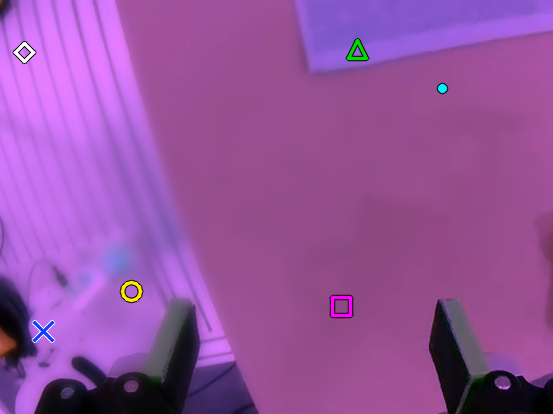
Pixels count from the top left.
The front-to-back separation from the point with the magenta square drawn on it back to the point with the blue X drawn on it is seven centimetres.
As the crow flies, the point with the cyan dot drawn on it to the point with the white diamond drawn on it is fifty-two centimetres.
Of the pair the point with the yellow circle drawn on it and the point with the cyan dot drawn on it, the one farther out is the point with the yellow circle drawn on it.
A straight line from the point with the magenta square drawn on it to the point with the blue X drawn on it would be thirty-nine centimetres long.
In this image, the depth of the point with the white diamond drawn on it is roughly forty-seven centimetres.
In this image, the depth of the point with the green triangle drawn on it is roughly thirty-four centimetres.
